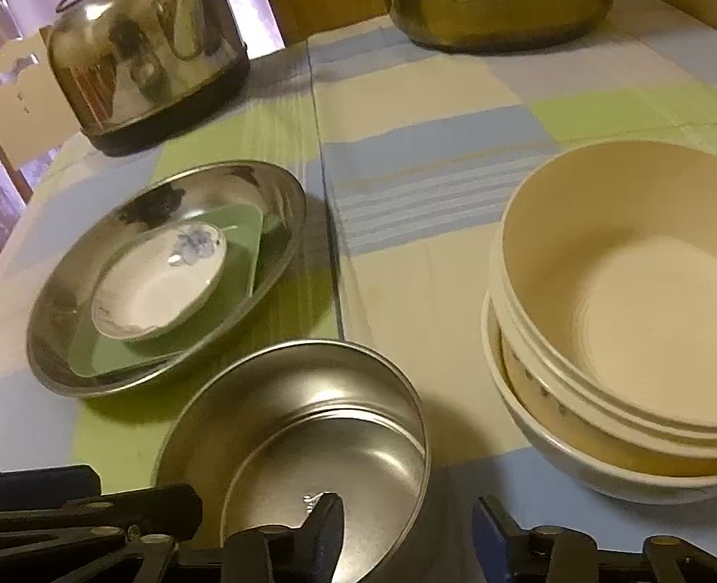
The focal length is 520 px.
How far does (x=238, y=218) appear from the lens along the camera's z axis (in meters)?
0.370

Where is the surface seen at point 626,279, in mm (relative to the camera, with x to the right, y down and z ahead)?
(103, -8, 188)

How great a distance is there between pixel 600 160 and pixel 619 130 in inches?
8.43

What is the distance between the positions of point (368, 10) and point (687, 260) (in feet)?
2.013

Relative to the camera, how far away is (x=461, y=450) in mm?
210

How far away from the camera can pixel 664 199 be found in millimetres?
176

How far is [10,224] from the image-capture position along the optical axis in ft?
5.408

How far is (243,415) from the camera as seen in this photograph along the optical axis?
199mm

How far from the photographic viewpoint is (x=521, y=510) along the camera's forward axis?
18.5 cm

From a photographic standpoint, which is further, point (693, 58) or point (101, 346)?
point (693, 58)

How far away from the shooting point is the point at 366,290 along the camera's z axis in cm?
29.5

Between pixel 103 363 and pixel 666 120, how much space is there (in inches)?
17.05

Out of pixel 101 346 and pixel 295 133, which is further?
pixel 295 133

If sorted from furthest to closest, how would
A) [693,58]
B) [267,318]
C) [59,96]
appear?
[59,96] > [693,58] > [267,318]

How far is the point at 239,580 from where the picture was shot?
7.2cm

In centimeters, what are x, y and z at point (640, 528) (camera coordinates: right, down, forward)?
(10.5, 8.6, 16.4)

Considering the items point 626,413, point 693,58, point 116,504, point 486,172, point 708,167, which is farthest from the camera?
point 693,58

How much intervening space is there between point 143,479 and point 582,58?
0.492m

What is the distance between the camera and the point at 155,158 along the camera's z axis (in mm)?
527

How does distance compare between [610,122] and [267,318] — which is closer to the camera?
[267,318]

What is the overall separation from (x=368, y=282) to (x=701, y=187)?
184mm

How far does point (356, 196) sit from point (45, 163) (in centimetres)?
160.7

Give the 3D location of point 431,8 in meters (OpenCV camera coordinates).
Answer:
(0.065, -0.283, 0.469)
